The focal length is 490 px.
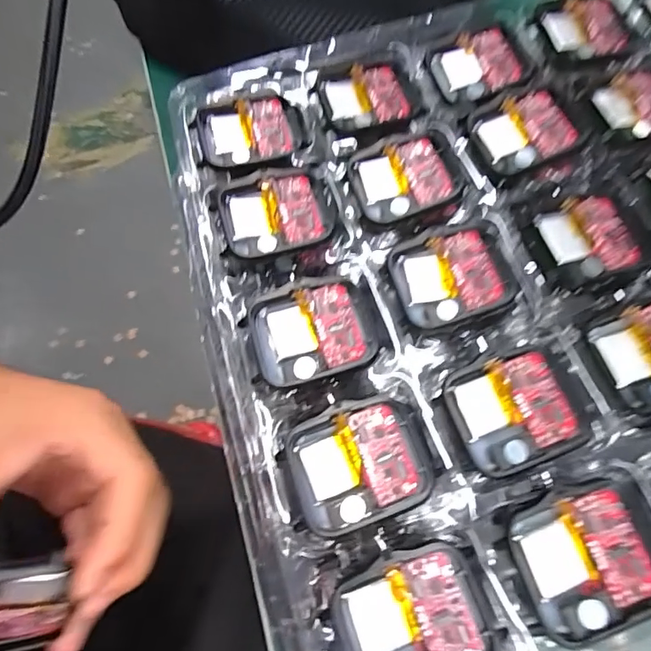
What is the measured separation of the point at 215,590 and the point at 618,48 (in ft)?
1.172

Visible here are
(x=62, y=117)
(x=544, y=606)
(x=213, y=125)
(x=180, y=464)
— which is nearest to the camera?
(x=544, y=606)

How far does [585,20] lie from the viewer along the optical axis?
0.710 feet

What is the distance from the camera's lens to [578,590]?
14.3 centimetres

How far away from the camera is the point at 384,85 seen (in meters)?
0.220

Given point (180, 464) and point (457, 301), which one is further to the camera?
point (180, 464)

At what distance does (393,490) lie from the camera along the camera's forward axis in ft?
0.521

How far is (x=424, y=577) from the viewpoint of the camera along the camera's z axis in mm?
148

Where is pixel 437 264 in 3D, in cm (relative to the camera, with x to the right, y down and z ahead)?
(4.4, -2.4, 18.7)

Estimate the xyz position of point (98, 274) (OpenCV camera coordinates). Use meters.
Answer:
(-0.490, -0.114, 1.091)

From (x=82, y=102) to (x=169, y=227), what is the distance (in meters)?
0.383

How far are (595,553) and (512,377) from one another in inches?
2.24

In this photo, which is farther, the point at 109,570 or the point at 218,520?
the point at 218,520

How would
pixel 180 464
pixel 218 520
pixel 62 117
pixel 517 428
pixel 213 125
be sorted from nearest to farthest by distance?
1. pixel 517 428
2. pixel 213 125
3. pixel 218 520
4. pixel 180 464
5. pixel 62 117

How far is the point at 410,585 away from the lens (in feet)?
0.486

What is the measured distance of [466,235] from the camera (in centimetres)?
18.8

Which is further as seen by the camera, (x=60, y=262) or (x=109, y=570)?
(x=60, y=262)

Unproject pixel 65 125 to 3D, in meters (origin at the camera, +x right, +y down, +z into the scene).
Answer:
(-0.640, -0.499, 1.230)

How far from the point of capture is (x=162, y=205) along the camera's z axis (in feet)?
3.702

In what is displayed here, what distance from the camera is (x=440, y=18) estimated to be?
0.743 ft

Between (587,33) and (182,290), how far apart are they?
96.3cm

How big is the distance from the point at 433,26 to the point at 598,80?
0.262 ft

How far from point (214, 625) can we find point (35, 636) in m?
0.105
